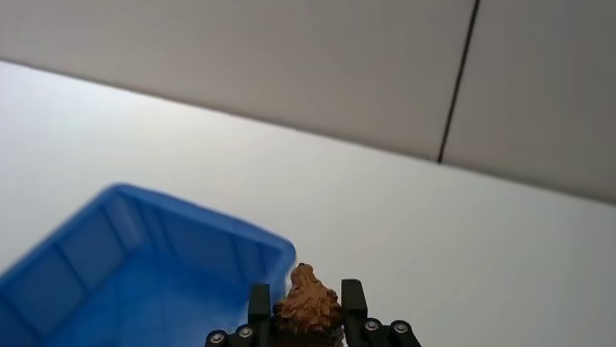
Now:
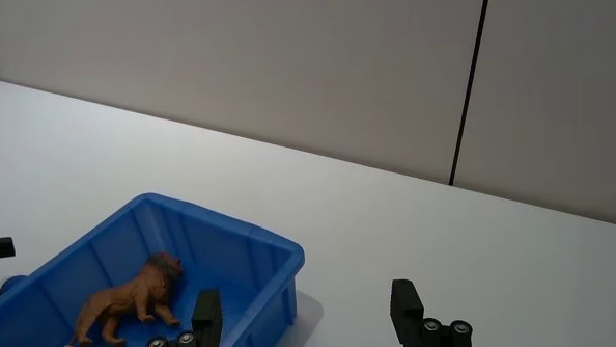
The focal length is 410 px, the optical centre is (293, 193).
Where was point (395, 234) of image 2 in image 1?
[386, 219]
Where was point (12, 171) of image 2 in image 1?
out of view
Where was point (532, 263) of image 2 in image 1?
[527, 248]
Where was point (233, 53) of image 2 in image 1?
[207, 22]
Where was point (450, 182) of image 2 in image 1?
[439, 158]
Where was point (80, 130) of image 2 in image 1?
[41, 107]
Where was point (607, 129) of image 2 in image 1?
[607, 107]
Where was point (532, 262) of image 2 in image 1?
[527, 247]
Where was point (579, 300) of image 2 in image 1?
[575, 287]
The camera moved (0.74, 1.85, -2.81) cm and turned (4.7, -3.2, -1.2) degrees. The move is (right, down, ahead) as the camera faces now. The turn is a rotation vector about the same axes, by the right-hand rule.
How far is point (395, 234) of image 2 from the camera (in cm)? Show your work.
Same point in image 1: (386, 219)
Lens distortion: small
With the camera's turn undone = (386, 219) rotated by (-4.7, 3.2, 1.2) degrees = (410, 256)
Shift in y = 256 - 234 = 22 px
Pixels from centre = 256 - 193 = 63 px
Depth = (focal length * move down - pixels from centre * move ahead) / shift = (410 * 1.85 - 63 * (-2.81)) / 22 = (758.5 - (-177.03)) / 22 = 935.53 / 22 = 42.5 cm
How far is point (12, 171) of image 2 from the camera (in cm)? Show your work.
Same point in image 1: out of view, so can't triangulate
Depth ≈ 58.5 cm
